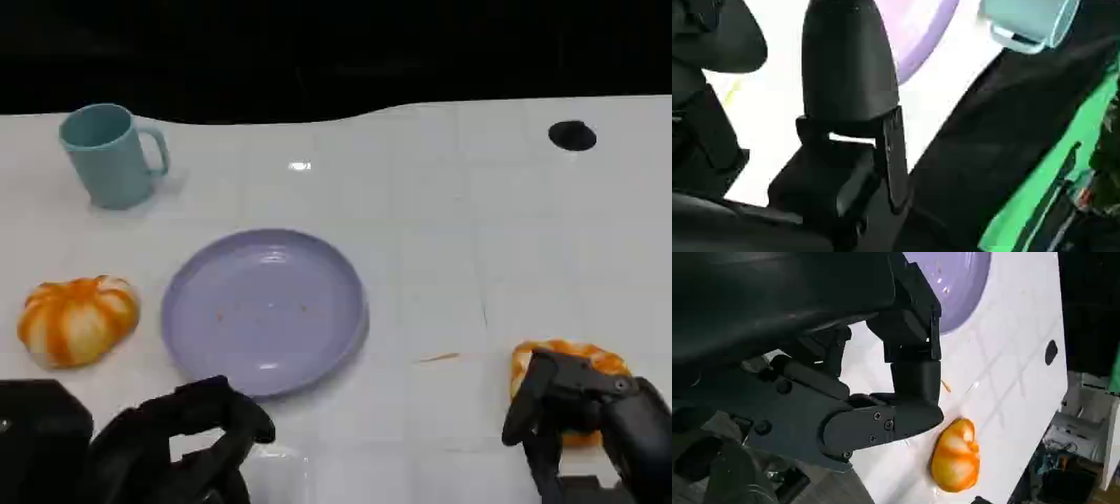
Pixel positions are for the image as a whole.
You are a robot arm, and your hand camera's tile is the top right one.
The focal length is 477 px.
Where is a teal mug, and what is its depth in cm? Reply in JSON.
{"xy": [1028, 8], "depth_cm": 54.3}
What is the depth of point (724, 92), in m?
0.301
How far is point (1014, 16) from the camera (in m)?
0.558
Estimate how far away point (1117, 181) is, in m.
3.827
